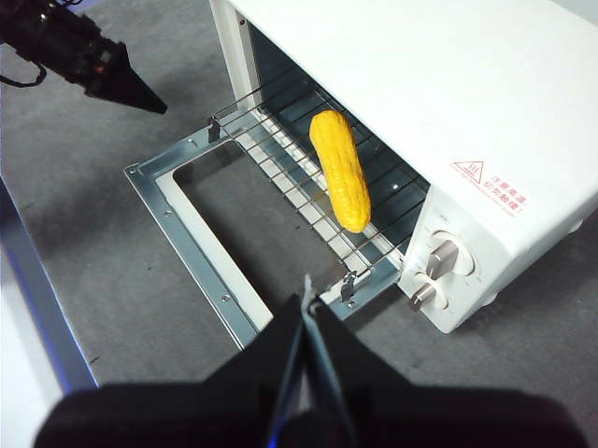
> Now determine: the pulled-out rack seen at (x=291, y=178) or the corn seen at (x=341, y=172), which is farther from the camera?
pulled-out rack
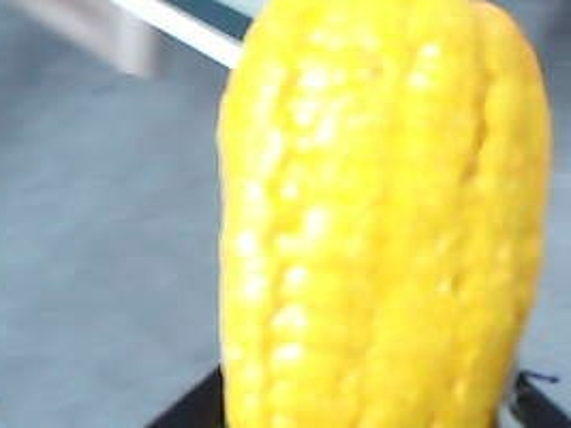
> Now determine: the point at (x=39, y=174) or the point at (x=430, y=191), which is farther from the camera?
point at (x=39, y=174)
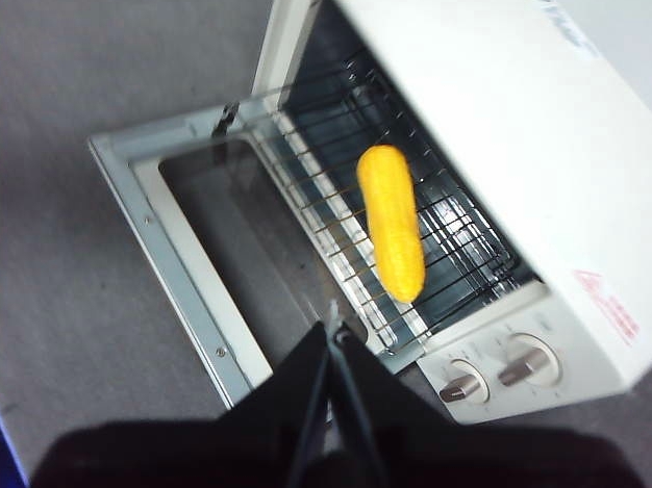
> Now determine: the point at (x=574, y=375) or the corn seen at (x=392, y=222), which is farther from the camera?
corn seen at (x=392, y=222)
